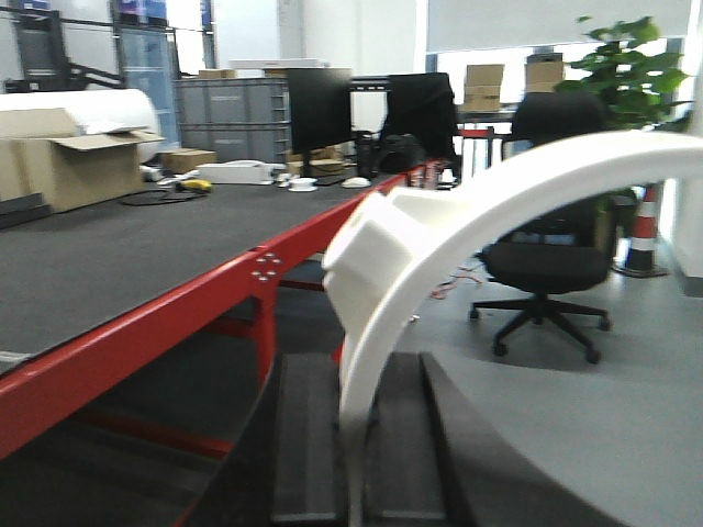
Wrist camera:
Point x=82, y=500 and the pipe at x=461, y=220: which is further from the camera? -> It's point x=82, y=500.
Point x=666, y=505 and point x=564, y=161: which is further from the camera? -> It's point x=666, y=505.
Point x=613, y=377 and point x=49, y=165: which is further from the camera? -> It's point x=613, y=377.
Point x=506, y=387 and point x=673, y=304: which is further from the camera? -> It's point x=673, y=304.
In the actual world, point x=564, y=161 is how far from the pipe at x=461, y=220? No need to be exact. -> The distance is about 2 centimeters.
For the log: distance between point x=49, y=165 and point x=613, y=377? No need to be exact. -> I'd say 209 centimeters.
